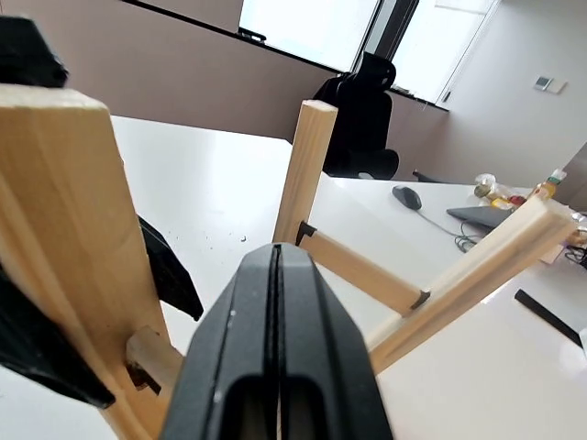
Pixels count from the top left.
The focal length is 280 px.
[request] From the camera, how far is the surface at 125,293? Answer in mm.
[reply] 103 mm
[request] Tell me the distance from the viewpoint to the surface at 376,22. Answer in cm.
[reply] 171.5 cm
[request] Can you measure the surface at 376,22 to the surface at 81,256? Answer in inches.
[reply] 86.1 in
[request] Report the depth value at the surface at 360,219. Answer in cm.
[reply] 62.1 cm
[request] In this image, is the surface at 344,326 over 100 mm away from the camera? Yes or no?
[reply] no
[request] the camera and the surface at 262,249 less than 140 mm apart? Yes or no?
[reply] yes
